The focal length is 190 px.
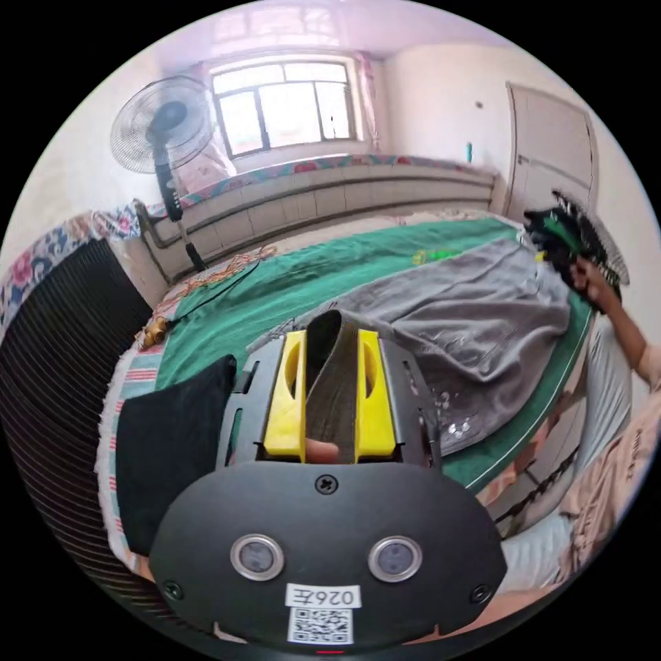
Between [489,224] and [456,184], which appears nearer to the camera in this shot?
[489,224]

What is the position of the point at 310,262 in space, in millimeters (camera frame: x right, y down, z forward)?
(-76, -265, 672)

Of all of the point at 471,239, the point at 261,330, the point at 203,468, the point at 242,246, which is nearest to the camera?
the point at 203,468

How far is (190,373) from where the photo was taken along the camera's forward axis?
43.5 centimetres

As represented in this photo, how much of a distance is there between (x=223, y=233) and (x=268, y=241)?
0.354 m

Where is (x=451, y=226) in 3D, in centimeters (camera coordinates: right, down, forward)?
(62.0, -57.0, 80.5)

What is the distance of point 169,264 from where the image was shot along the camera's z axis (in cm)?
116.9

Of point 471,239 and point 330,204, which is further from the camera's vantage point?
point 330,204

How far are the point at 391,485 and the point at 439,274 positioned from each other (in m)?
0.601

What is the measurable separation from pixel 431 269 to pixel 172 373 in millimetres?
824

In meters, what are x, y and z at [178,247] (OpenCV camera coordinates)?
(-1.195, -0.688, 1.141)

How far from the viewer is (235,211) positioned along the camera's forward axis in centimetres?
114.3

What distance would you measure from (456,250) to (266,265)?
0.772 metres

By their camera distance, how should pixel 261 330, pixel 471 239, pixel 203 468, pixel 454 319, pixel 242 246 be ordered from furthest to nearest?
pixel 242 246 → pixel 471 239 → pixel 261 330 → pixel 454 319 → pixel 203 468

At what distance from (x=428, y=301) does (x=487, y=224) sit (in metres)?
1.039

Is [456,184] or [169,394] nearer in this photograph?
[169,394]

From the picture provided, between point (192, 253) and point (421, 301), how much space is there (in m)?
1.228

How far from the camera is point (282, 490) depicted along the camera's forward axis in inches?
1.75

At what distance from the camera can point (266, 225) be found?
1299 millimetres

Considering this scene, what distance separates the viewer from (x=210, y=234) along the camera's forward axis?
1.163 m

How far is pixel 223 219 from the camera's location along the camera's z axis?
44.82 inches

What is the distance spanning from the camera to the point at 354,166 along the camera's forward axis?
1201 millimetres

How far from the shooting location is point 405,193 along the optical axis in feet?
4.902
